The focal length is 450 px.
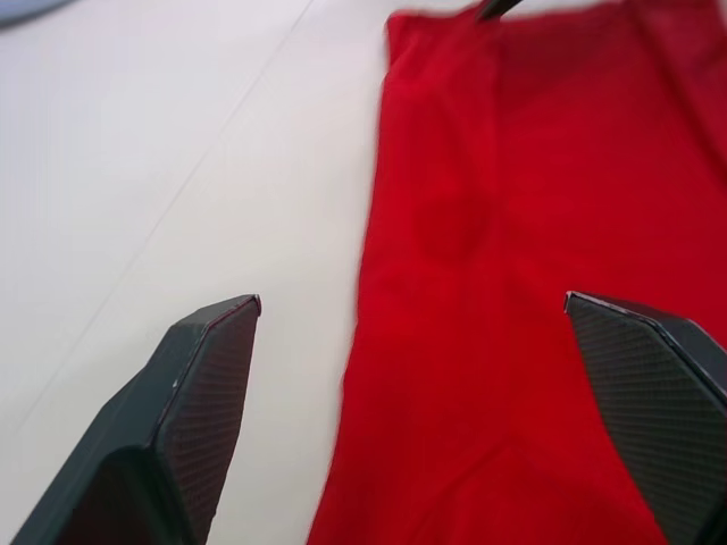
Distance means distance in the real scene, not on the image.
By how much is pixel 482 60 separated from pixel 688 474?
0.892 feet

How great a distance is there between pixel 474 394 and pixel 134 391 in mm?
124

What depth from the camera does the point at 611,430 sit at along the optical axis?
0.267ft

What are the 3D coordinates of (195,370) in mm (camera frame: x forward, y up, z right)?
(66, -15, -25)

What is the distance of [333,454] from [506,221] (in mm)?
131

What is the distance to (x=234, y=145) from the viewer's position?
0.280 meters

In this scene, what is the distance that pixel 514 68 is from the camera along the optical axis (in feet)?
0.901

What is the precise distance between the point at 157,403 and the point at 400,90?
25.0cm

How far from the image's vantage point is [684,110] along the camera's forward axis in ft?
0.763

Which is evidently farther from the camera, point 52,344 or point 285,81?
point 285,81

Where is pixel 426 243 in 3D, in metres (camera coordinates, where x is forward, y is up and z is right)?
(0.211, 0.013, 0.029)

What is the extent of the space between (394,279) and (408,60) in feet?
0.563

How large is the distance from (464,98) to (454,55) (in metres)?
0.044

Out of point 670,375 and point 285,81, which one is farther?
point 285,81

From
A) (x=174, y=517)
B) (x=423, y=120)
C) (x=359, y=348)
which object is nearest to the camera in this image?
(x=174, y=517)

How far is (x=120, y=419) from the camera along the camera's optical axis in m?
0.058

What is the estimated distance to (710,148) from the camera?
0.214m

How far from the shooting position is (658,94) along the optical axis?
0.244m

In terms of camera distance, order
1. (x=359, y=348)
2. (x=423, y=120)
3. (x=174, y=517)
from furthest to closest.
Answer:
(x=423, y=120), (x=359, y=348), (x=174, y=517)

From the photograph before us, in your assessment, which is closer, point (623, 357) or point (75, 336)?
point (623, 357)

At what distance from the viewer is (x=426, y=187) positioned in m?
0.230

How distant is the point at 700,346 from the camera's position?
66 millimetres

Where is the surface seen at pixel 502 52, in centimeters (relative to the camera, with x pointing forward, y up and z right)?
(28.2, 13.9, 8.8)
